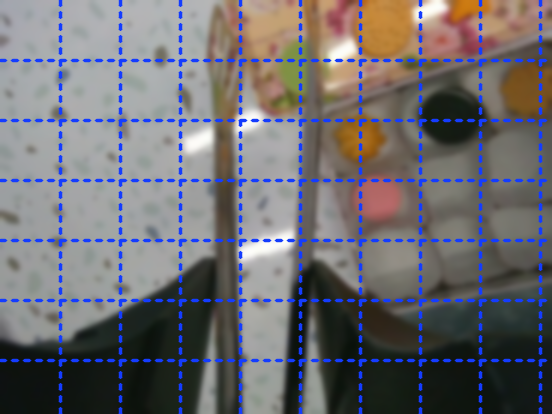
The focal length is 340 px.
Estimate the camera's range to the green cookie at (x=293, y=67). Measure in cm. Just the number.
29.4
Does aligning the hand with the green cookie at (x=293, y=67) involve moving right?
yep
